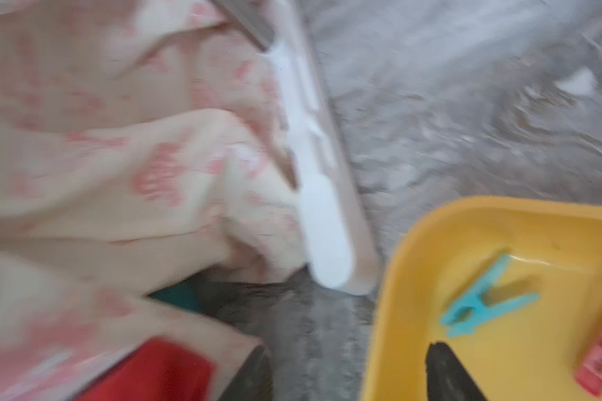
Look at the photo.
Say someone nudges the light-blue clothespin at 476,303 straight away from the middle of the picture. Would it slide right or left? Answer: right
If every pixel's y were replaced by height minus y, which side would the light-blue clothespin at 476,303 land on, right or left? Answer: right
